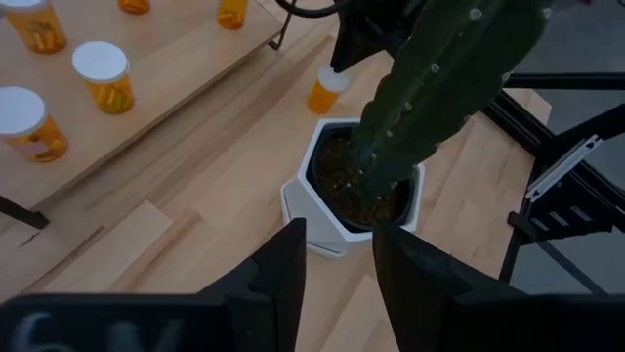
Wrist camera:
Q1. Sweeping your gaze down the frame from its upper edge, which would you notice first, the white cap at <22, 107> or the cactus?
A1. The cactus

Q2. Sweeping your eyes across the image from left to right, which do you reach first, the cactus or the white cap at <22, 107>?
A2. The white cap

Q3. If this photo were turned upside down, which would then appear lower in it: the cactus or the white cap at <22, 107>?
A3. The cactus

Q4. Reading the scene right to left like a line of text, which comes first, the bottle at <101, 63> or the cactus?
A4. The cactus

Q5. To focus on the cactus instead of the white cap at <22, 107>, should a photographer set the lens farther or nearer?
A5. Nearer

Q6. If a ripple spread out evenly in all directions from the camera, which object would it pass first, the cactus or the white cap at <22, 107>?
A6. The cactus

